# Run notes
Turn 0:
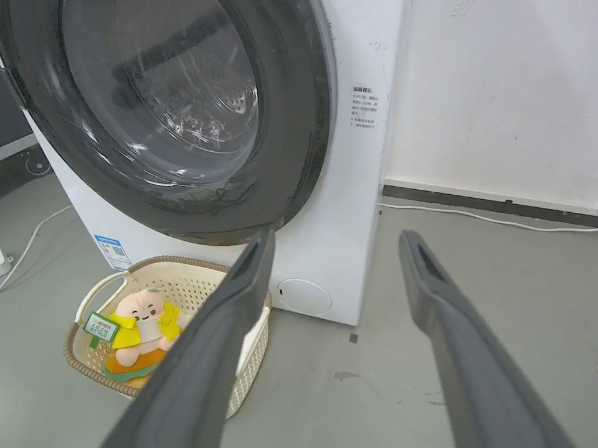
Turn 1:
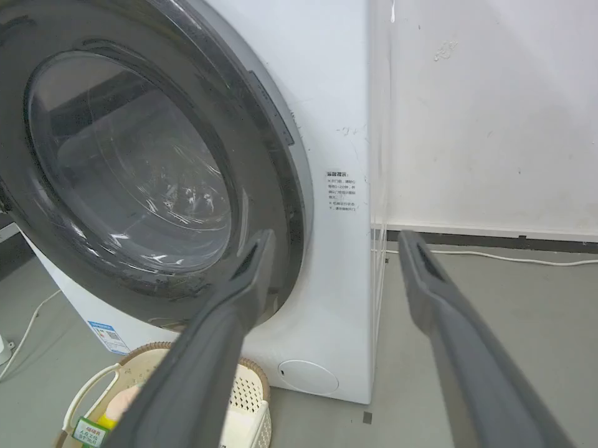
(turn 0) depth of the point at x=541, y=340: 58.5 centimeters
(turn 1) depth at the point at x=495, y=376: 5.7 centimeters
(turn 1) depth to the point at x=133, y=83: 35.9 centimeters
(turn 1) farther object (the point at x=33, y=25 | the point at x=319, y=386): the point at x=319, y=386
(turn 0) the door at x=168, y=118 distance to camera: 50.3 centimeters
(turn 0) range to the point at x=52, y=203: 108.2 centimeters
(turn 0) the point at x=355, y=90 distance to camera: 33.5 centimeters
